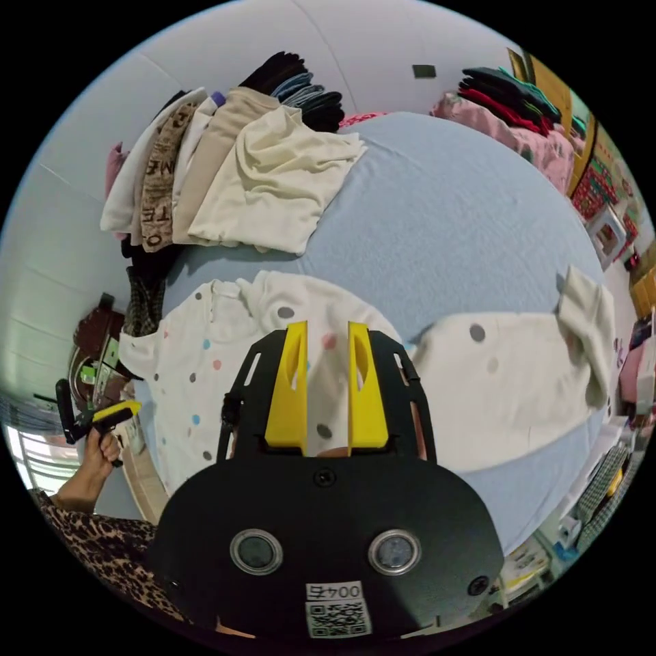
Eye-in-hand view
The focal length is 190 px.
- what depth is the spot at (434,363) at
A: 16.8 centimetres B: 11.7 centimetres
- A
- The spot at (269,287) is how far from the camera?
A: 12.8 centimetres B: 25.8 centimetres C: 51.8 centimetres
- B
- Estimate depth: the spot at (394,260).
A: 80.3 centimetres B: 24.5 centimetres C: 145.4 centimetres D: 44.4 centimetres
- B
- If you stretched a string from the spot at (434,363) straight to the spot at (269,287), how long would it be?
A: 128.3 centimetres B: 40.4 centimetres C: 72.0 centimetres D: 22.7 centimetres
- D
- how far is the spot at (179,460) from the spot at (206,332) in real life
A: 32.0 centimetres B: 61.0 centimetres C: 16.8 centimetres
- A
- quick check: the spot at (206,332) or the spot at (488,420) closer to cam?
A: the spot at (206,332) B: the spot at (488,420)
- B
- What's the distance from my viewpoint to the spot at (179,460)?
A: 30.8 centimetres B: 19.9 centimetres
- A
